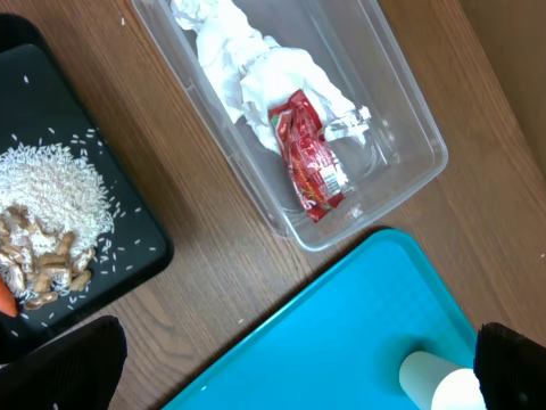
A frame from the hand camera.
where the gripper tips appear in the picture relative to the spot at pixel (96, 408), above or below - Above
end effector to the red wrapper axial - 11.8 inches
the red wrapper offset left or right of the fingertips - 0.7 inches to the right
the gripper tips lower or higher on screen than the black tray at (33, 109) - Lower
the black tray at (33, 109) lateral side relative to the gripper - Left
